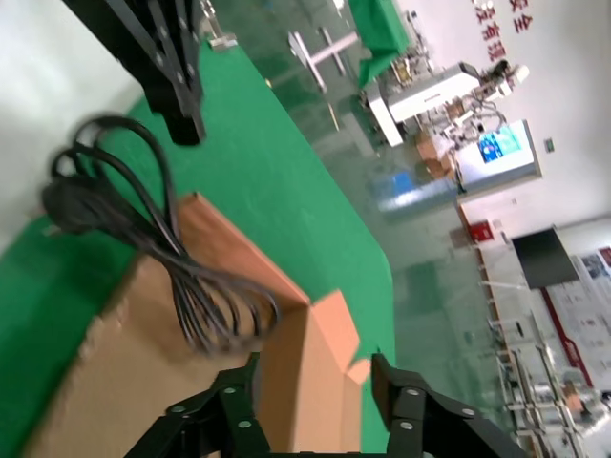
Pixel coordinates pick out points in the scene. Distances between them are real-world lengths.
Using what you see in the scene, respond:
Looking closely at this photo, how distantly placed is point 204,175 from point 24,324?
25.1 centimetres

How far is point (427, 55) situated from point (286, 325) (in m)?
5.121

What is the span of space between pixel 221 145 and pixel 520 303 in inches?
210.64

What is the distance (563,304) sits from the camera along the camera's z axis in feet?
16.168

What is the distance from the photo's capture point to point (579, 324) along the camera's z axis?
4.697m

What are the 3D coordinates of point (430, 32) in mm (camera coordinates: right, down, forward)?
(1524, -2453, 4602)

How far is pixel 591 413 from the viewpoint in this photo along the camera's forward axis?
399.3 centimetres

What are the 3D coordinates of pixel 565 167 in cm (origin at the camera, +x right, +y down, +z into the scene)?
(360.8, -87.9, 516.7)

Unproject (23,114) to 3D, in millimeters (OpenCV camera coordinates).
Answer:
(-232, -94, 302)

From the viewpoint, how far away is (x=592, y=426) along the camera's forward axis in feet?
12.915

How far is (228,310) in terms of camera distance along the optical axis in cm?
40.6

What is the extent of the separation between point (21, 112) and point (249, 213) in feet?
0.886

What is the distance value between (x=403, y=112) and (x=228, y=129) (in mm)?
4023

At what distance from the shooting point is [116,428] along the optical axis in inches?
10.64

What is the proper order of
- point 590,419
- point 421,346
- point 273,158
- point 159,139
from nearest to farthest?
point 159,139
point 273,158
point 421,346
point 590,419

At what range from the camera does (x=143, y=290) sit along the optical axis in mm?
310

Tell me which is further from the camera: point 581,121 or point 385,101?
point 581,121

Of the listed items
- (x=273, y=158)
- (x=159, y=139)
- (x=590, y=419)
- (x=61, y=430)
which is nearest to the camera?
(x=61, y=430)

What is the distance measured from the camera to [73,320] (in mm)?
267

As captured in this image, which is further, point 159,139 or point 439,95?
point 439,95

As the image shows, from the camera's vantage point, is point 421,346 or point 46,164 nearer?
point 46,164

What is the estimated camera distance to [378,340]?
2.648ft

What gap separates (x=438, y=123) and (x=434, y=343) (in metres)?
3.013
